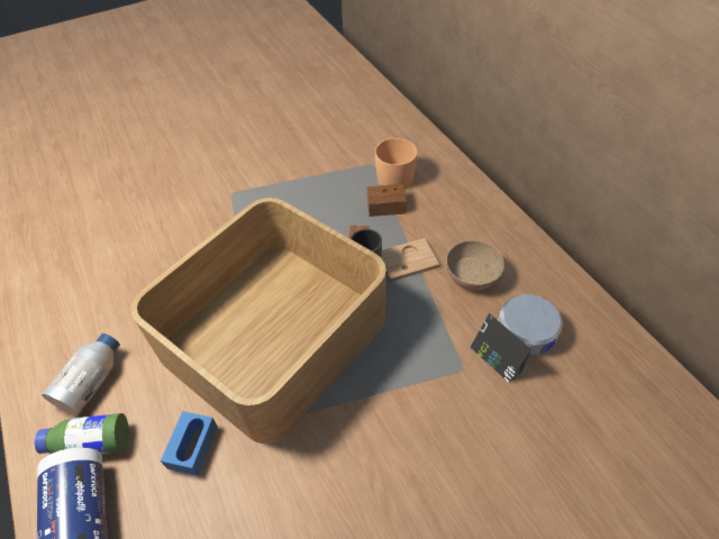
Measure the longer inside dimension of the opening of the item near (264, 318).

About 0.253 m.

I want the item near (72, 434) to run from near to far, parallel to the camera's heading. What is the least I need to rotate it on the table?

About 86 degrees.

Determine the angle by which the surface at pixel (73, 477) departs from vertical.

About 64 degrees.

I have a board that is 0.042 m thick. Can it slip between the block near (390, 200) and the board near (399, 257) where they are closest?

Yes.

